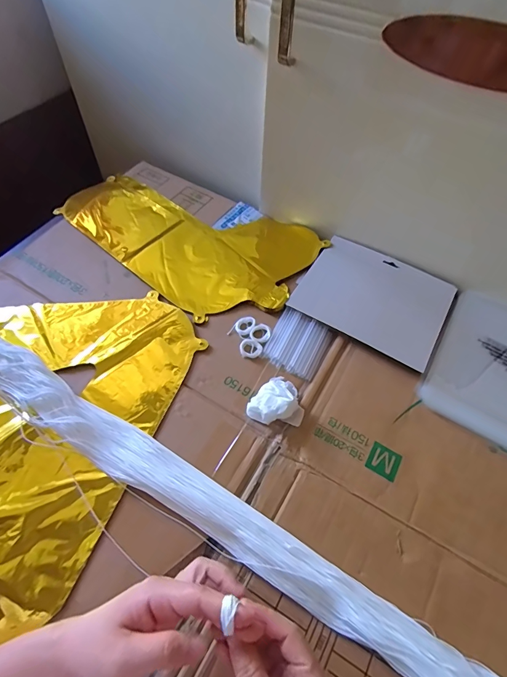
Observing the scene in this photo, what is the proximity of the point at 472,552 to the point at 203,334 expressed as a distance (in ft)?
1.251

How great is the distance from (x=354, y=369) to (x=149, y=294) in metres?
0.294

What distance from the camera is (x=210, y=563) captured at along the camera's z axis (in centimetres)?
30.3

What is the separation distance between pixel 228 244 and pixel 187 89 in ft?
2.861

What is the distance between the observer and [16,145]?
839 millimetres

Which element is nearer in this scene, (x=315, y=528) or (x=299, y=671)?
(x=299, y=671)

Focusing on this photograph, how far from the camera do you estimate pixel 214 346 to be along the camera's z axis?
1.608 ft

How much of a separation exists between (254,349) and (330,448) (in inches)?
5.94

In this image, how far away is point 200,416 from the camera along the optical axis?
440mm

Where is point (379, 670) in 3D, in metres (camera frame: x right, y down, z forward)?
(0.110, 0.289, 0.329)

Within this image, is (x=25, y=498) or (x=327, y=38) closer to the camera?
(x=25, y=498)

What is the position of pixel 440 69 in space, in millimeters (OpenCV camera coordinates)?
(193, -277, 389)

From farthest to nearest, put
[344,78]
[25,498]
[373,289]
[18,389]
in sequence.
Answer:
[344,78] > [373,289] > [18,389] > [25,498]

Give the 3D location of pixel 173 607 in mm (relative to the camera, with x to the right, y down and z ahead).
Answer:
(-54, 181, 253)

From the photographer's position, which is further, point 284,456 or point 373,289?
point 373,289

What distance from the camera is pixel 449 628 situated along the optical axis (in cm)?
34.6

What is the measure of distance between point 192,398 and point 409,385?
0.880ft

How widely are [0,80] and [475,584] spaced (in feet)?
3.946

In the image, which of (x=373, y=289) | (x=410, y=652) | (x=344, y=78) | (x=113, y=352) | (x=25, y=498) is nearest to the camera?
(x=410, y=652)

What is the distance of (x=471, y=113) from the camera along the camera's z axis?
0.617 meters

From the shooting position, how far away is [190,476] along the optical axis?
15.32 inches

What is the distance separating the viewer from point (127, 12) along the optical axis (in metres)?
0.909

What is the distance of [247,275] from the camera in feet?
1.809
